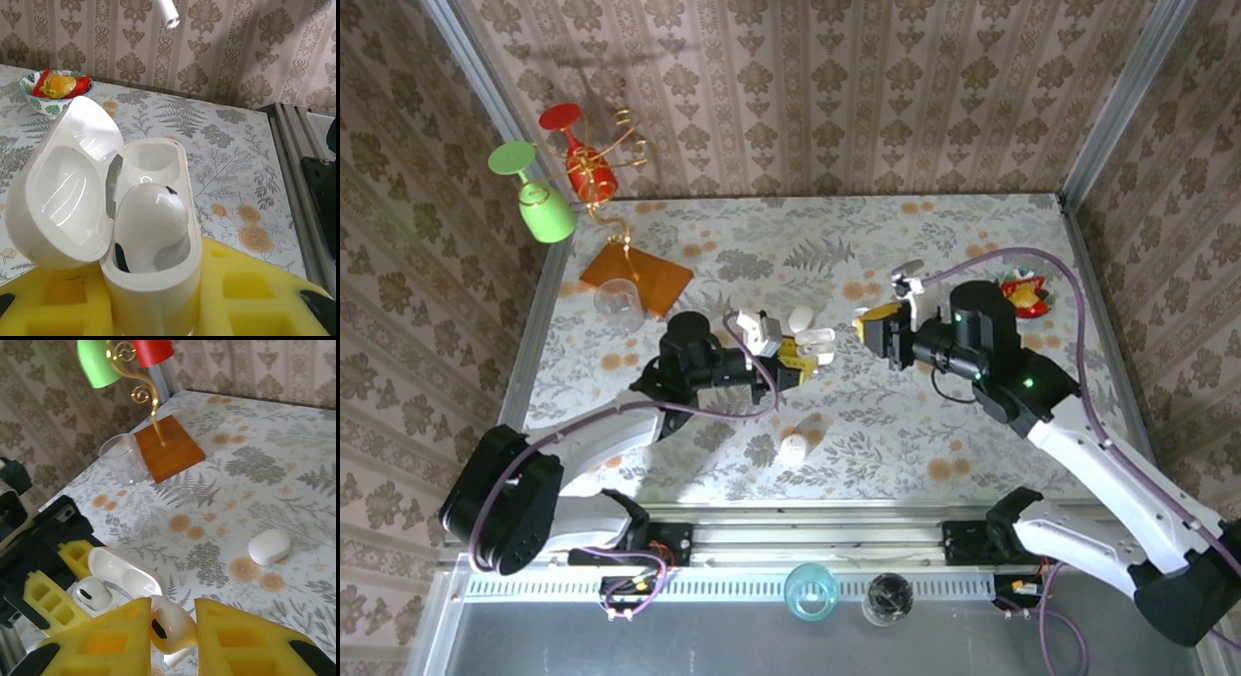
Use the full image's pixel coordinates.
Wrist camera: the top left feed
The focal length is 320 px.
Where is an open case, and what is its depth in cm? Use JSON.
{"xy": [152, 291], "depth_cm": 5.6}
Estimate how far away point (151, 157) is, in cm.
9.5
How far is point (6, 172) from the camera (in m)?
0.421
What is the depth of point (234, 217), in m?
0.399
